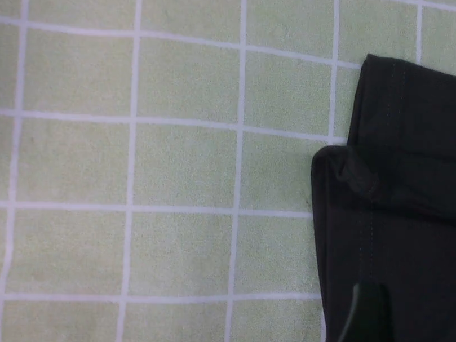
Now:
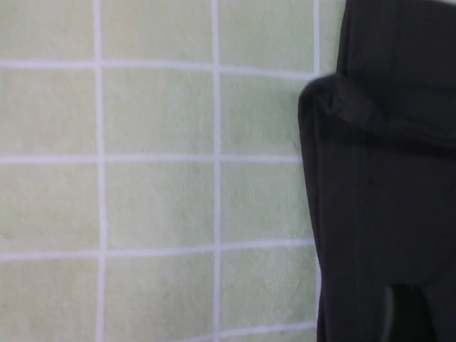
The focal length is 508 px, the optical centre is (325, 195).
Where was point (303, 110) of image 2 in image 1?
[316, 171]
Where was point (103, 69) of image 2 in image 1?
[137, 124]
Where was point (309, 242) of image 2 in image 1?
[316, 296]
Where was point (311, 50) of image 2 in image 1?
[328, 115]
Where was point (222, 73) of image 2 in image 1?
[245, 133]
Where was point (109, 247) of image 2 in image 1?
[130, 293]
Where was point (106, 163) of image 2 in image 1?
[133, 213]
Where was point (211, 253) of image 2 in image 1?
[224, 303]
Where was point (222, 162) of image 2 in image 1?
[240, 216]
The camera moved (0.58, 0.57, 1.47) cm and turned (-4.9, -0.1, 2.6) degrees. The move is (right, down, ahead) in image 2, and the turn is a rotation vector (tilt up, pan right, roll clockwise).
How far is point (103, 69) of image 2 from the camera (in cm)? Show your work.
Match in image 1: (137, 124)
Lens distortion: small
With the camera's turn undone = (137, 124) rotated by (4.9, 0.1, -2.6) degrees = (131, 88)
Disparity in x = 131 − 103 = 28 px
Pixels from centre = 131 − 325 = -194 px
Depth = (focal length × move right − pixels from centre × move ahead) / disparity = (508 × 0.58 − (-194) × 1.47) / 28 = (294.64 − (-285.18)) / 28 = 579.82 / 28 = 20.7 cm
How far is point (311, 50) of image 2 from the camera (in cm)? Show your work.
Match in image 1: (328, 115)
Lens distortion: small
With the camera's turn undone = (328, 115) rotated by (4.9, 0.1, -2.6) degrees = (324, 70)
Disparity in y = 70 − 50 = 20 px
Pixels from centre = 70 − 195 = -125 px
Depth = (focal length × move down − pixels from centre × move ahead) / disparity = (508 × 0.57 − (-125) × 1.47) / 20 = (289.56 − (-183.75)) / 20 = 473.31 / 20 = 23.7 cm
